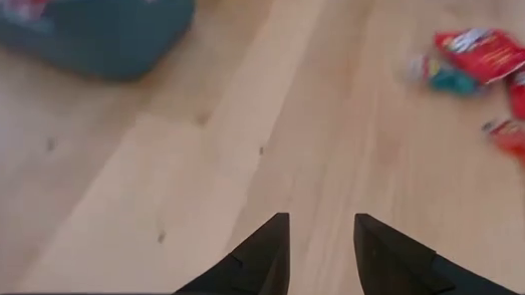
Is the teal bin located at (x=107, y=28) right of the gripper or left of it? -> Left
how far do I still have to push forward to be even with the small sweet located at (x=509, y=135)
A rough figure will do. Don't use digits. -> One hundred fifty-eight millimetres
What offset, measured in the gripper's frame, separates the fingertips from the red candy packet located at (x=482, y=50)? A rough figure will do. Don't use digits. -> One hundred forty-nine millimetres to the right, fifty-eight millimetres up, two hundred three millimetres forward
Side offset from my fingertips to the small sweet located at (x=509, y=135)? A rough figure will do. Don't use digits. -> One hundred fifty-nine millimetres to the right
